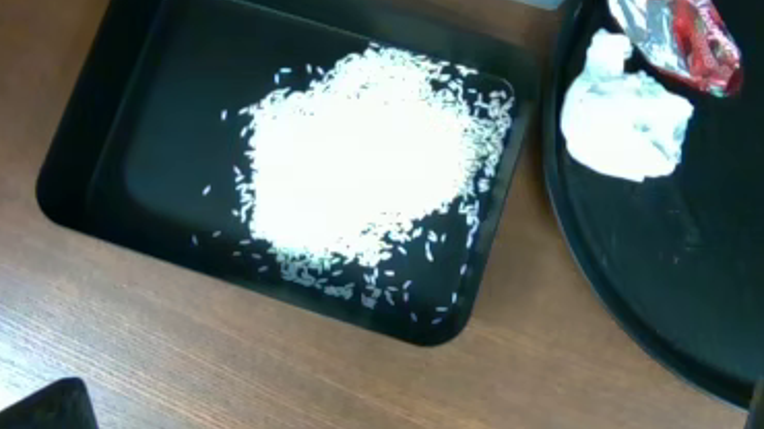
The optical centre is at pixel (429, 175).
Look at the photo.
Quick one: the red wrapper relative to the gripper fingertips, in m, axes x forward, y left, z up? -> (0.311, -0.146, 0.133)
